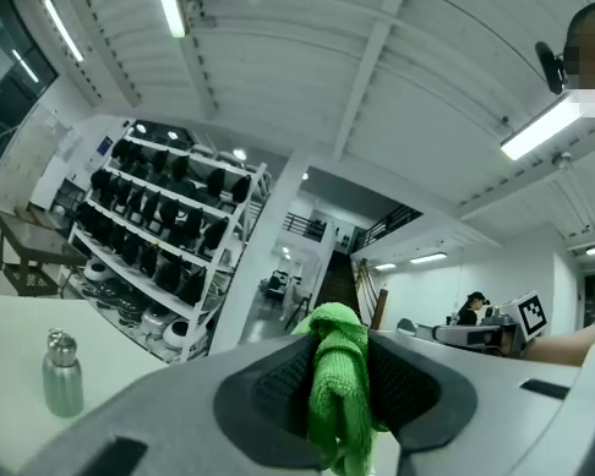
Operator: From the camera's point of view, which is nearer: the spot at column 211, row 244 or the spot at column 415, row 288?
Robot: the spot at column 211, row 244
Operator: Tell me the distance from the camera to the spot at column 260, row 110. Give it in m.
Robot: about 2.22 meters
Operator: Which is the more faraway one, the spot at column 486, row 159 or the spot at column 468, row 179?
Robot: the spot at column 468, row 179
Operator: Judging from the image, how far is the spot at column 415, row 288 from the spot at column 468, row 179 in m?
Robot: about 3.46 meters
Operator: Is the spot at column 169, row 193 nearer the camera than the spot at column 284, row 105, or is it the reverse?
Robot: the spot at column 169, row 193
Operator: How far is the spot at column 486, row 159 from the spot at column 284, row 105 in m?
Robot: about 2.42 meters
